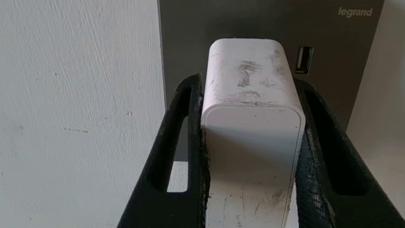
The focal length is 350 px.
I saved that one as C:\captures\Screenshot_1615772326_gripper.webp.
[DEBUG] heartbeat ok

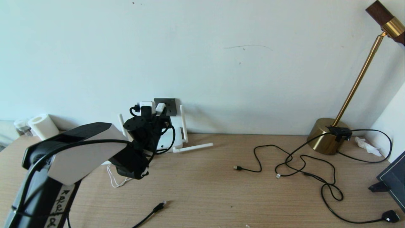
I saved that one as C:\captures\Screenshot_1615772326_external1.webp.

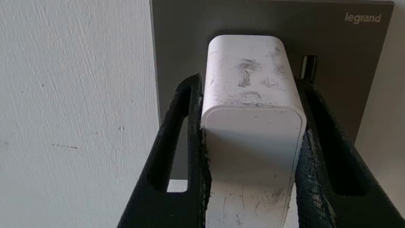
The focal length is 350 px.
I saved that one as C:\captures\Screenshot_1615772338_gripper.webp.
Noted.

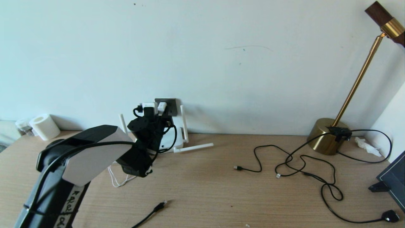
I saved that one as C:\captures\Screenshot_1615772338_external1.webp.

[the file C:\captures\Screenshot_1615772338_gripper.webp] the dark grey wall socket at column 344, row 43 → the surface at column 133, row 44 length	84 millimetres
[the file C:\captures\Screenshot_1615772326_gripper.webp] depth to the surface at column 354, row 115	171 millimetres
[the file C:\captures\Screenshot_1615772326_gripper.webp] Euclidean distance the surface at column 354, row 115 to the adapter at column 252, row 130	92 millimetres
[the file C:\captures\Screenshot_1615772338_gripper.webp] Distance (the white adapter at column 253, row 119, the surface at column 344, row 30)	58 millimetres
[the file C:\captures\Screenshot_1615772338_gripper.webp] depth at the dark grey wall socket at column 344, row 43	131 millimetres
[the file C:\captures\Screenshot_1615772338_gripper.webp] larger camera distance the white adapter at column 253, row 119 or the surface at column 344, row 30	the surface at column 344, row 30
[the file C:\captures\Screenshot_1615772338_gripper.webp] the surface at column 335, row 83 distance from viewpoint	140 millimetres
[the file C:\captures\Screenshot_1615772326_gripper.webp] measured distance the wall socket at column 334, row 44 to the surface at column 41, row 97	142 millimetres
